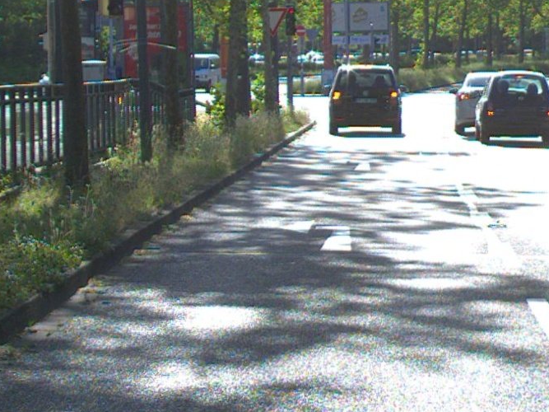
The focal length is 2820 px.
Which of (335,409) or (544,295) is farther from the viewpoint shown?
(544,295)

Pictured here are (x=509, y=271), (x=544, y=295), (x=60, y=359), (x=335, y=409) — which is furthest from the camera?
(x=509, y=271)

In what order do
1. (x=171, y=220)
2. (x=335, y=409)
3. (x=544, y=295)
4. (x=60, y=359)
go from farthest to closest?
(x=171, y=220) > (x=544, y=295) > (x=60, y=359) > (x=335, y=409)

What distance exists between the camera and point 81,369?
47.3 feet

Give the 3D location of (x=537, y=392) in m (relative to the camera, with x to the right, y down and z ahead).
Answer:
(1.25, 0.88, 13.36)

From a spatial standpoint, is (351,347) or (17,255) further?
(17,255)

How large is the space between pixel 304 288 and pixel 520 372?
5.38 metres

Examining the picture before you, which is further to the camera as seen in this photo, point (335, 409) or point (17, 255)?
point (17, 255)

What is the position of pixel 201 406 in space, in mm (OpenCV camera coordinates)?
(-332, 904, 12859)

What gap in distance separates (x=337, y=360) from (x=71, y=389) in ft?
6.03

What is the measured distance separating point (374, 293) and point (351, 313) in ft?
4.76

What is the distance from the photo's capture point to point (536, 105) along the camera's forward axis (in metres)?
58.4

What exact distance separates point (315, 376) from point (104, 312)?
3879 millimetres

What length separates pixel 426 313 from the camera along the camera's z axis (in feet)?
57.9

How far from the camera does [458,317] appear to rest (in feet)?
57.0

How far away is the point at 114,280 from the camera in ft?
63.6

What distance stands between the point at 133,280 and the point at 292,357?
16.2 ft

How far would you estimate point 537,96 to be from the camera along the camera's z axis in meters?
58.8

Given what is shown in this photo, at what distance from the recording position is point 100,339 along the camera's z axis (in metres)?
15.9

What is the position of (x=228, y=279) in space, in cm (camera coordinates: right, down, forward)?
(-33, 52, 2025)

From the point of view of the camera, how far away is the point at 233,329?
1660 centimetres

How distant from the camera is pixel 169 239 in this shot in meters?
23.9

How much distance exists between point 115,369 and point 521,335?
112 inches
